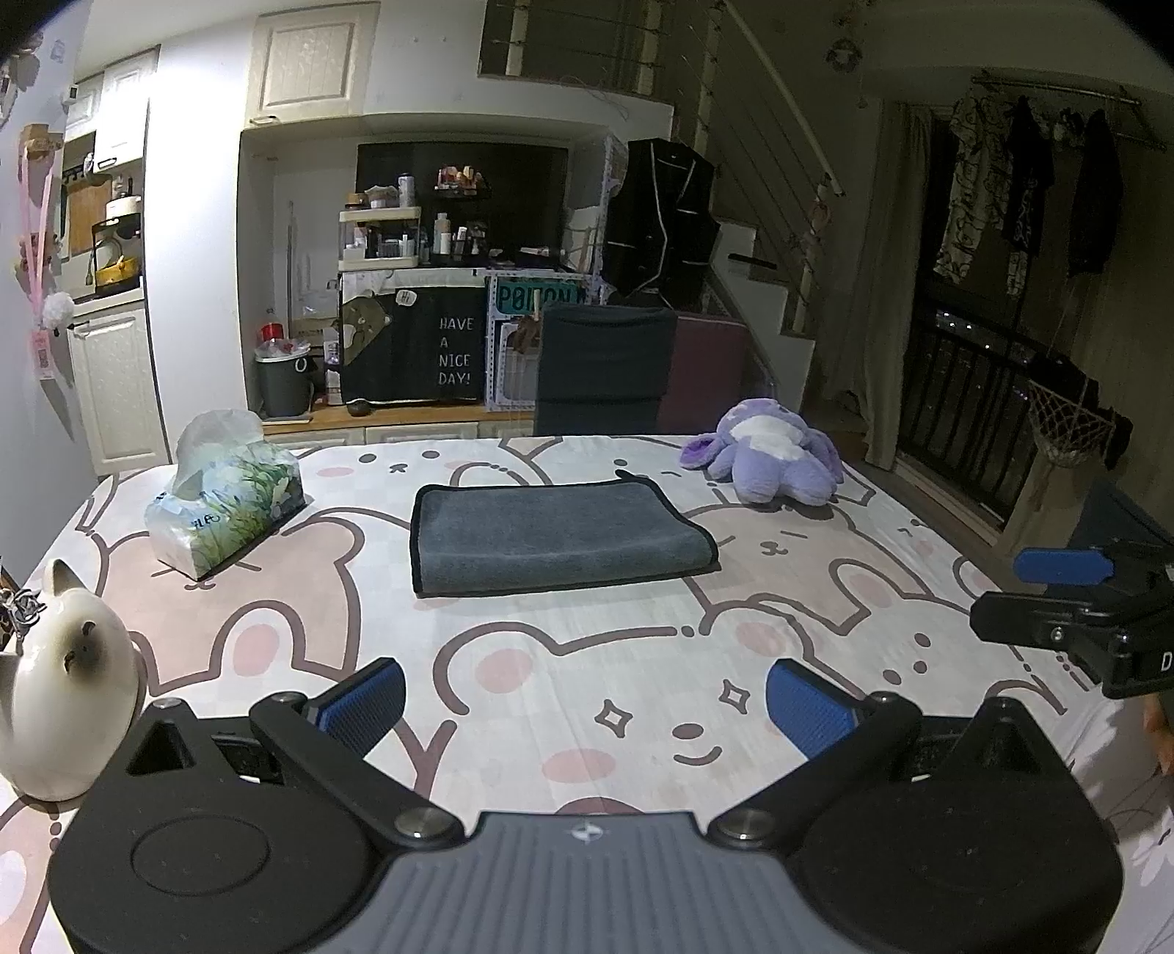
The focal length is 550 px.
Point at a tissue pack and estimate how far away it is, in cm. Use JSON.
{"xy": [223, 505], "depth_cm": 45.7}
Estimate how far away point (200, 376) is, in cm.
176.8
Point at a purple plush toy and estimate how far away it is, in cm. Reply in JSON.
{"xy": [771, 452], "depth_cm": 68.7}
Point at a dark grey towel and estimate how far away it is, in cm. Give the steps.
Location: (555, 537)
Opposite edges: (409, 544), (696, 523)
Apparent span = √((696 − 409)² + (544 − 523)²) = 288 px
Physical span ≈ 30.1 cm
Depth = focal length × physical span / apparent span = 550 × 30.1 / 288 = 57.5 cm
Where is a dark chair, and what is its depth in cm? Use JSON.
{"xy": [604, 370], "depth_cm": 140.8}
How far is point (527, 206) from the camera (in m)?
2.175
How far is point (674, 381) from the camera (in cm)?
210.2
